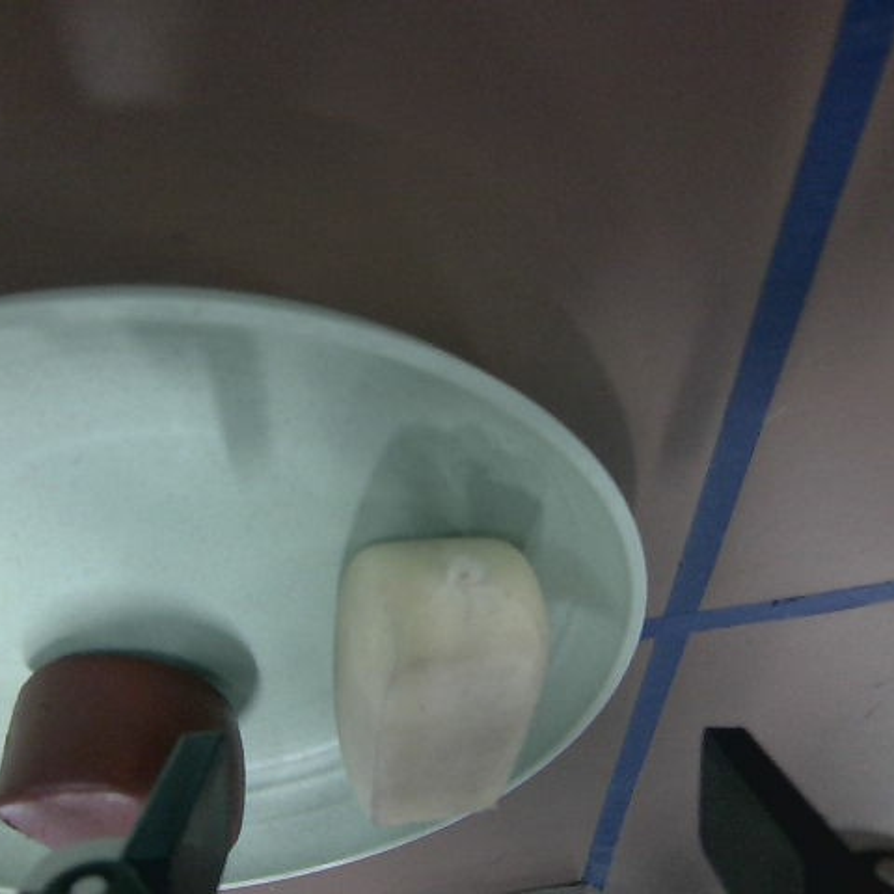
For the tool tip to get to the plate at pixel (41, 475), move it 73 millimetres left, 54 millimetres up and 6 millimetres back.
